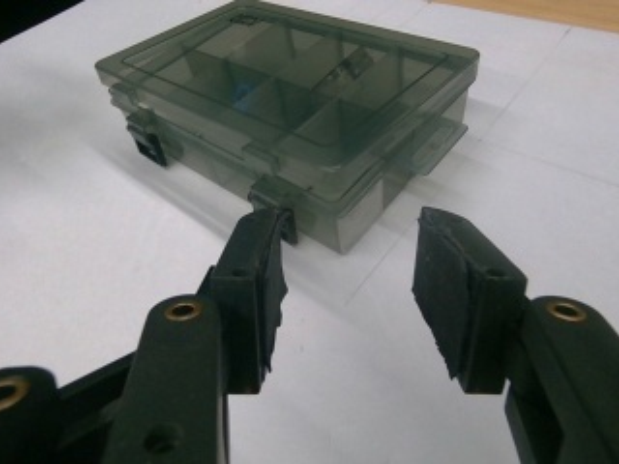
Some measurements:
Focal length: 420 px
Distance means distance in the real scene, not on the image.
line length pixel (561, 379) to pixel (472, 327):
20 millimetres.
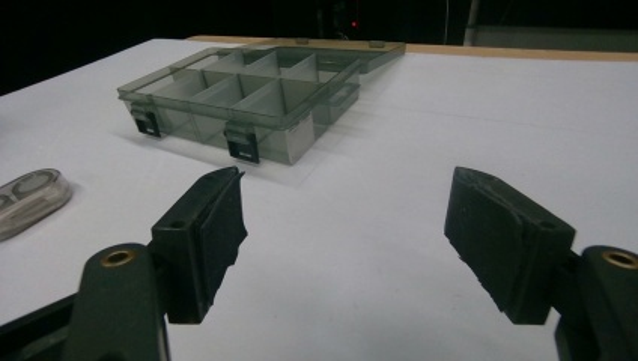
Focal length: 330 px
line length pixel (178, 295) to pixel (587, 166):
258 millimetres.
